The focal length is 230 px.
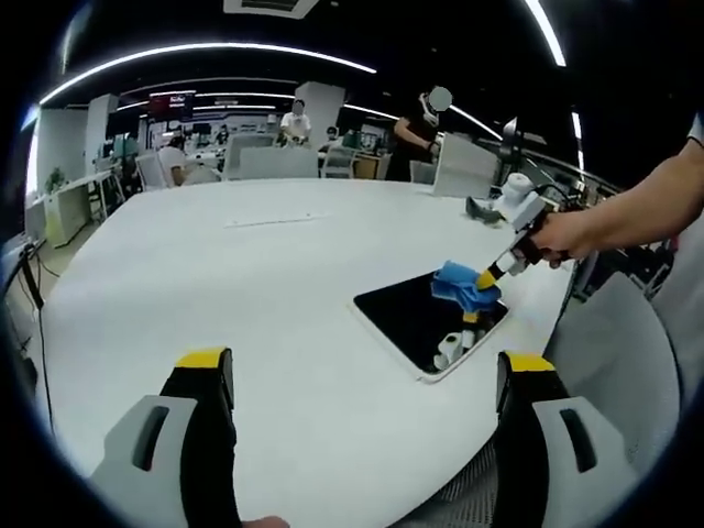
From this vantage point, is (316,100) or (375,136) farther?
(375,136)

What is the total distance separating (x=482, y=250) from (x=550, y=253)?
34.6 centimetres

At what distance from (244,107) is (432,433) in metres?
6.08

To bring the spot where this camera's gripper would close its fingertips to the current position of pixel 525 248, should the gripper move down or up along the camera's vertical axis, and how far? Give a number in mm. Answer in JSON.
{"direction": "up", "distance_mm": 75}

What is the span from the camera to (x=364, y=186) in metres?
1.21

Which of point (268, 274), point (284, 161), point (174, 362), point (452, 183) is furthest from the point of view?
point (452, 183)

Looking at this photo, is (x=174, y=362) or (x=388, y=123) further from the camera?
(x=388, y=123)

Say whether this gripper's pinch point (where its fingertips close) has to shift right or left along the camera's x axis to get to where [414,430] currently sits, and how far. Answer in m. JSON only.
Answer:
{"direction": "right", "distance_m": 0.052}

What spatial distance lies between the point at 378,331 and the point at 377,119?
5.43 metres

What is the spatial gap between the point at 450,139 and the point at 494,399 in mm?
1261

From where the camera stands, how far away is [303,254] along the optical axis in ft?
1.48

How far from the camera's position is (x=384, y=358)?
0.25 meters

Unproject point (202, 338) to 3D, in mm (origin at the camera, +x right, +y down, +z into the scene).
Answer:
(-193, 90, 227)

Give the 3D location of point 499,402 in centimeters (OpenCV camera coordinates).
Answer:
(6.2, 6.2, 7.7)

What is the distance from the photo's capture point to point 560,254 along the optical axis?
0.26 meters

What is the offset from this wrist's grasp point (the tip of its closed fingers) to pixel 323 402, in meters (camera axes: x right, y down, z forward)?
(-0.033, 0.081, 0.068)

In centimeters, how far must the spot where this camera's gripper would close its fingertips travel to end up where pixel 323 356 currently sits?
13.6

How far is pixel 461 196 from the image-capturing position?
1364 mm

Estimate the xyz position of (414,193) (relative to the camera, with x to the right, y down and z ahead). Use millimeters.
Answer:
(298, -398, 1240)

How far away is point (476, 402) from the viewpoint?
0.652 feet

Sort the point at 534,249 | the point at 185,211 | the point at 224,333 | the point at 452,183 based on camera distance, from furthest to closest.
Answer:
the point at 452,183
the point at 185,211
the point at 534,249
the point at 224,333

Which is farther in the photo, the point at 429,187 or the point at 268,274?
the point at 429,187

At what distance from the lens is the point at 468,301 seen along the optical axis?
342 mm

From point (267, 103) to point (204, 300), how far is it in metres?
5.76

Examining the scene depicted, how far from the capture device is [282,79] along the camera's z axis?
11.986 ft

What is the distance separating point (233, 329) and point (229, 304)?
0.05m

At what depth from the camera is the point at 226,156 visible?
4.887 ft
